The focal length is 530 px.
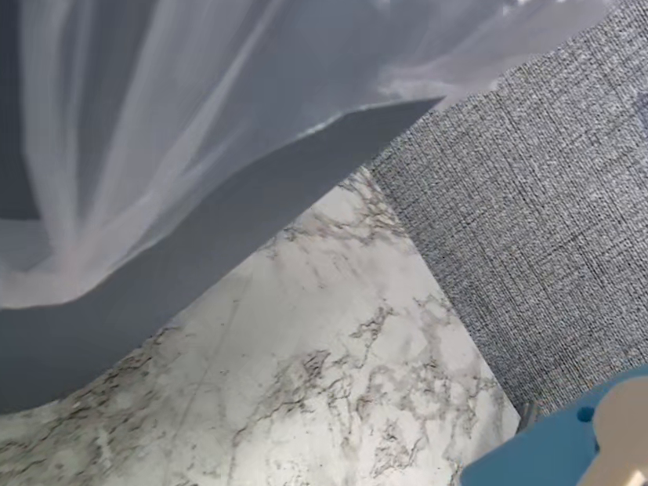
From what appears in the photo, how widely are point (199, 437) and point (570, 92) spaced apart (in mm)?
572

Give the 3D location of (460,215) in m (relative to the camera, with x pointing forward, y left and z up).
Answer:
(0.721, -0.194, 0.032)

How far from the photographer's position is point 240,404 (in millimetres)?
330

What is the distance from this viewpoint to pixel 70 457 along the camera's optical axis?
24.4cm

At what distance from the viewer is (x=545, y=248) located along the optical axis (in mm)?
671

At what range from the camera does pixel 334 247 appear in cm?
52.2

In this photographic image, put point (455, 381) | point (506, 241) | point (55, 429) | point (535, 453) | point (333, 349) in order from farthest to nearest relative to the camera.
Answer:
point (506, 241) > point (455, 381) > point (333, 349) > point (55, 429) > point (535, 453)

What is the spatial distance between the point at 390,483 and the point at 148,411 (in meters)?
0.203

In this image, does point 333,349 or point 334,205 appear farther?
point 334,205

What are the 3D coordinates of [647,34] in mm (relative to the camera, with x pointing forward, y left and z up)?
(584, -371, 222)

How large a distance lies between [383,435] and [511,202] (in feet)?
1.276

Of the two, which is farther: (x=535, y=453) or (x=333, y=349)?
(x=333, y=349)

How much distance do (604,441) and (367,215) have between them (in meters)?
0.504

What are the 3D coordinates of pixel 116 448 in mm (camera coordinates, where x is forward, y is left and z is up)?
(260, 98, -95)

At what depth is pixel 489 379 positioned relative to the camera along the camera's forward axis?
0.640m

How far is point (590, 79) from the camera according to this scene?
24.40 inches

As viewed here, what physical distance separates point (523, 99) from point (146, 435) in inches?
22.84

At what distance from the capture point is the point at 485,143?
0.691 m

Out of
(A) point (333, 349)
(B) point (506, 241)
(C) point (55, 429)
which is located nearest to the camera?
(C) point (55, 429)

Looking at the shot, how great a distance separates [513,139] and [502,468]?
0.593 metres

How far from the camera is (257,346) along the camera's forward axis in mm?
369

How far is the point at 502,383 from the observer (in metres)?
0.727

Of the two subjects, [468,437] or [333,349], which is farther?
[468,437]
